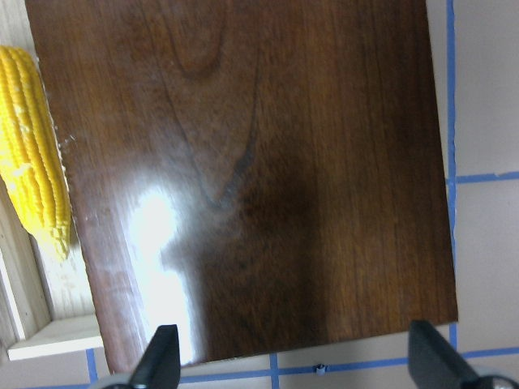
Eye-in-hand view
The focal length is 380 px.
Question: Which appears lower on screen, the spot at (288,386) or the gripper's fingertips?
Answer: The spot at (288,386)

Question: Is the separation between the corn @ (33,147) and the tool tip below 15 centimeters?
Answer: No

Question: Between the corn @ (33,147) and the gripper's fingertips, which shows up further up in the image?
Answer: The corn @ (33,147)

